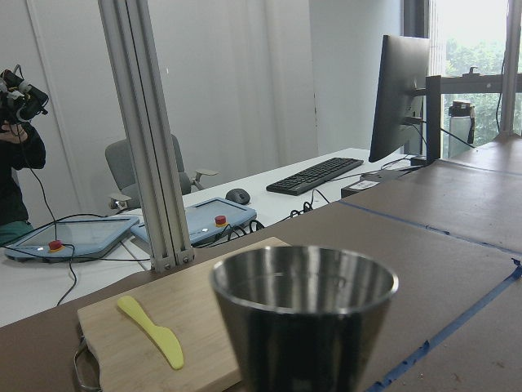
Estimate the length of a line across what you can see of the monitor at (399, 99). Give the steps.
Actual size ≈ 31.3 cm
Endpoints: (393, 151), (407, 37)
Size in pixels = √((407 − 393)² + (151 − 37)²) = 115 px
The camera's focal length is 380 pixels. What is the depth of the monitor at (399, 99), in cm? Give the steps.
Distance = focal length × actual size / size in pixels = 380 × 31.3 / 115 = 103.4 cm
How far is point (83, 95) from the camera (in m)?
2.237
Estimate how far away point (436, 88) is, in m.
1.110
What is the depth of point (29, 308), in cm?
76.1
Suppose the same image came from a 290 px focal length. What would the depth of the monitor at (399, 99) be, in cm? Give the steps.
Distance = focal length × actual size / size in pixels = 290 × 31.3 / 115 = 78.9 cm
